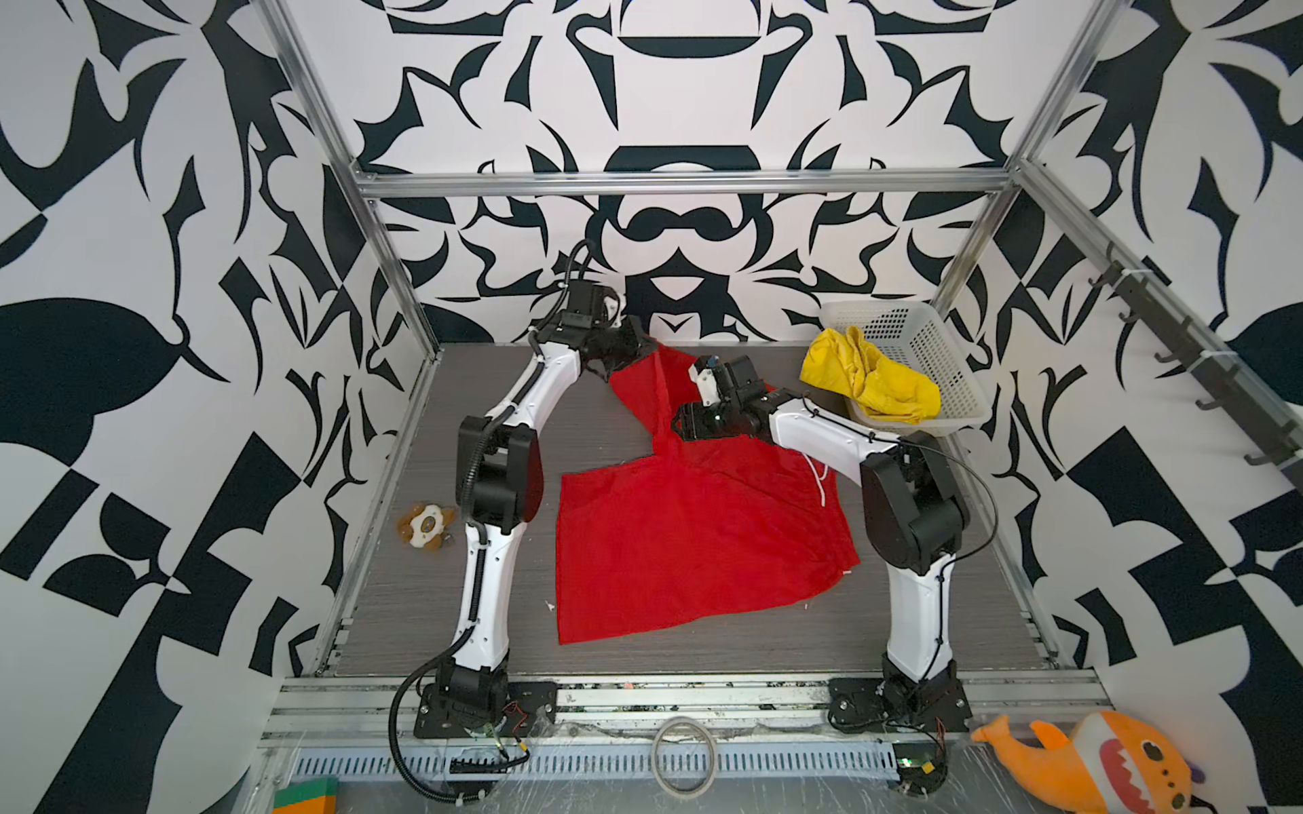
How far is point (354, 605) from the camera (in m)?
0.867
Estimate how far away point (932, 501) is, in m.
0.564
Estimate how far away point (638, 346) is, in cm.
89.5
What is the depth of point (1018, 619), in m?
0.858
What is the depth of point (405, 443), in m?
1.115
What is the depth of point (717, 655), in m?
0.805
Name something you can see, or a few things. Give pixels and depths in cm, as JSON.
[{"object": "aluminium frame crossbar", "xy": [942, 177], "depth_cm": 113.0}, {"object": "brown white paw toy", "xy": [427, 526], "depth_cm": 90.5}]
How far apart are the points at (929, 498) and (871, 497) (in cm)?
7.0
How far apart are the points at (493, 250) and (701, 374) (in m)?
0.536
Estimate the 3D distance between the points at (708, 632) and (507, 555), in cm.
37.9
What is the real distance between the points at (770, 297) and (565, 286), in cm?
55.8
